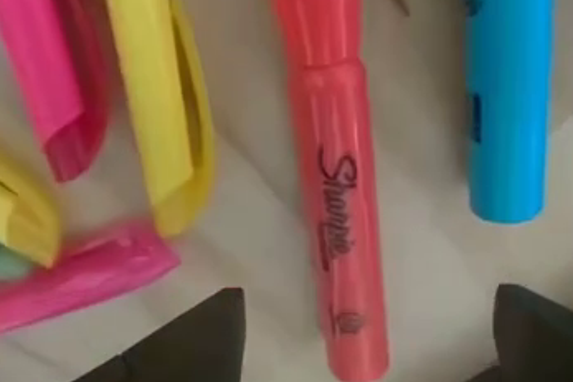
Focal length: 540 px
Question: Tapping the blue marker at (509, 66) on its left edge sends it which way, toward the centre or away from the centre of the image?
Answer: away from the centre

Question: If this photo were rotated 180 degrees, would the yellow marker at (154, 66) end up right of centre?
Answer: yes

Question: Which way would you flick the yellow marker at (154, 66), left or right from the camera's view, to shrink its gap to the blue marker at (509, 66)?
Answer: right

